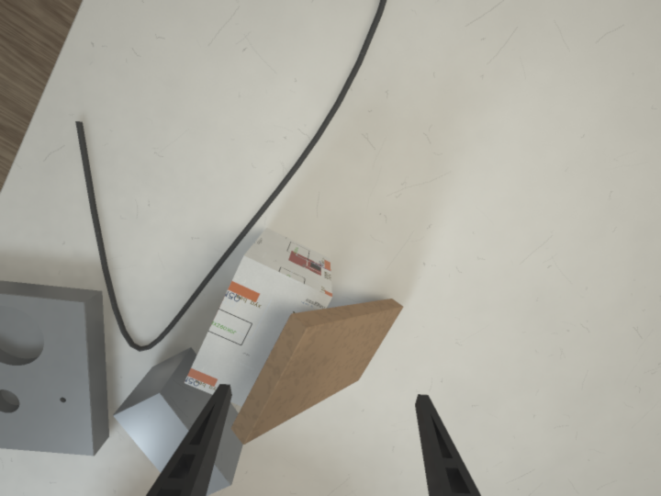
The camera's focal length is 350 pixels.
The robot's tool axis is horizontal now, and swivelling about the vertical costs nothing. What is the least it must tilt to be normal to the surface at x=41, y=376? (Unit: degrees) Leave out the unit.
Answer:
90
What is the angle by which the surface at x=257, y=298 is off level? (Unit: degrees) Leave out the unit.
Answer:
0
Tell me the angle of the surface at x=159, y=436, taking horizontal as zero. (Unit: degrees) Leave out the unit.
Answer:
0
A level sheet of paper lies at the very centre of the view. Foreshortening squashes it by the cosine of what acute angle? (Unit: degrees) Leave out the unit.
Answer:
15
